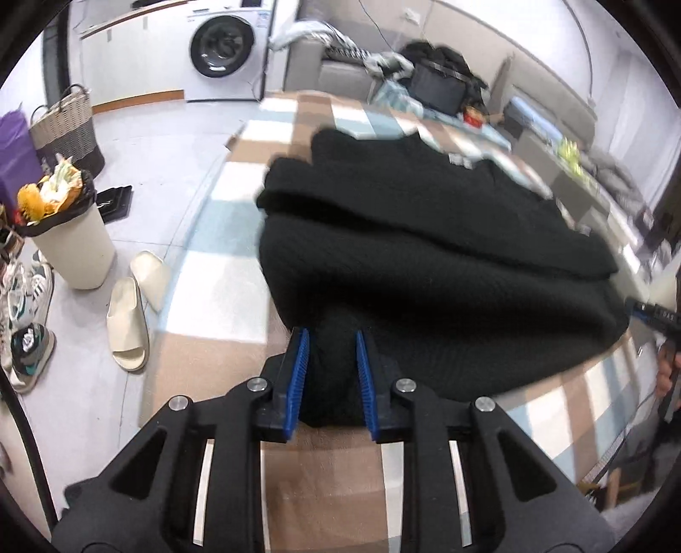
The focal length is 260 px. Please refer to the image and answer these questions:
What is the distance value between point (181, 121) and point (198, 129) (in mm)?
259

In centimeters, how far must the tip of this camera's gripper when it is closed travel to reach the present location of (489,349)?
11.8

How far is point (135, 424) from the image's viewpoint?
495 mm

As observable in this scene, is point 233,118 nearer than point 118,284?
No

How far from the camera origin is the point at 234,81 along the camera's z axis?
5.162 ft

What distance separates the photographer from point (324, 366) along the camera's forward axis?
0.12 meters

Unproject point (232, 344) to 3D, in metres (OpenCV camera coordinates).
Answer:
(-0.071, 0.051, 0.176)

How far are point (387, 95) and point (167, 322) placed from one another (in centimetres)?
160.3

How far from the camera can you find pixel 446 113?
1.03 m

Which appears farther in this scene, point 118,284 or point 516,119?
point 516,119

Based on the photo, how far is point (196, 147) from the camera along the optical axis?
1.30m

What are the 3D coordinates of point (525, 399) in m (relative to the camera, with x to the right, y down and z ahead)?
(0.178, 0.115, 0.173)

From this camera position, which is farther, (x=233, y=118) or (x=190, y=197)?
(x=233, y=118)

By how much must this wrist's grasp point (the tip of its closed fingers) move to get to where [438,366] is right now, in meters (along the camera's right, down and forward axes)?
(0.068, 0.023, 0.020)

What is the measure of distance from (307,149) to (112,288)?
86.4cm

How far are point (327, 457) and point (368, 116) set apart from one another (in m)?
0.59

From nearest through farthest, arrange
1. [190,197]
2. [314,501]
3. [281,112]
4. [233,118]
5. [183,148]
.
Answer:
[314,501] → [281,112] → [190,197] → [183,148] → [233,118]

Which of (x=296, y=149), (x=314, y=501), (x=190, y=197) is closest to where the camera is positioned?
(x=314, y=501)

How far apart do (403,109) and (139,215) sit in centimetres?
131.1

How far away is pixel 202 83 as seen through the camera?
1545 millimetres

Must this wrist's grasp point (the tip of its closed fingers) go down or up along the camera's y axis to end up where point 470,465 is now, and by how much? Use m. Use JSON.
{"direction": "down", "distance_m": 0.018}

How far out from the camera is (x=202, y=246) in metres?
0.22

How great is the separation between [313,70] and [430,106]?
89.4 cm

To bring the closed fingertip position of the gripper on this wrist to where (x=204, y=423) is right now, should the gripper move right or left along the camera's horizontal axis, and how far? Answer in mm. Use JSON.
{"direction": "left", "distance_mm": 36}

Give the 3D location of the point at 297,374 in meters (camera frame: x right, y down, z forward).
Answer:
(-0.011, 0.033, 0.082)

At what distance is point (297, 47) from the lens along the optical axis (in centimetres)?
123.2

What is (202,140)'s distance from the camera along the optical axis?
1.36 metres
